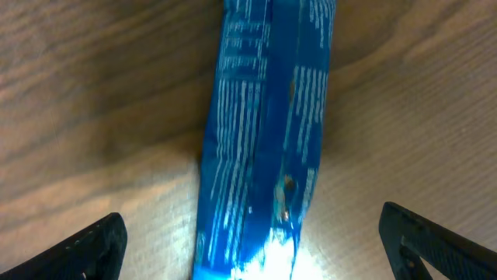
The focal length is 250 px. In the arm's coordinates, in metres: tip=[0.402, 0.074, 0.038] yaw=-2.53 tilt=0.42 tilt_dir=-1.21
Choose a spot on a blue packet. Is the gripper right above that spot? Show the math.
Blue packet: pixel (261, 154)
Spot straight below the gripper: (241, 216)
Gap right in the picture: about 0.007 m
Gap up in the picture: about 0.028 m
Picture right, in the arm's axes = (cos(yaw), sin(yaw)) = (cos(-2.53), sin(-2.53)) = (-0.819, -0.574)
Picture up, in the arm's axes = (-sin(yaw), cos(yaw)) = (0.574, -0.819)
Move = gap right * picture right + gap up * picture up = 0.007 * (-0.819, -0.574) + 0.028 * (0.574, -0.819) = (0.010, -0.027) m
New position = tip + move = (0.402, 0.074) + (0.010, -0.027) = (0.412, 0.047) m
Distance to move = sqrt(0.010^2 + (-0.027)^2) = 0.029 m
Lined up (within 0.02 m)? 0.029 >= 0.02, so no
